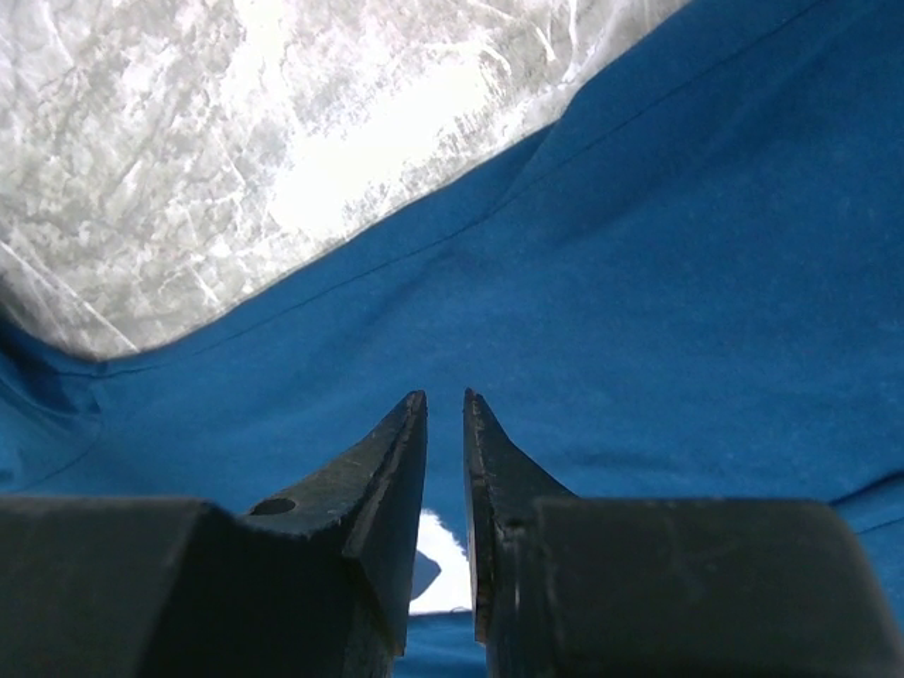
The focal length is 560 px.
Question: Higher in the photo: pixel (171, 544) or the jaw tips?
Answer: the jaw tips

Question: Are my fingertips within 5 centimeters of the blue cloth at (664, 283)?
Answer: nope

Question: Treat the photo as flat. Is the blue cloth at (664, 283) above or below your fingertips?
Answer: above

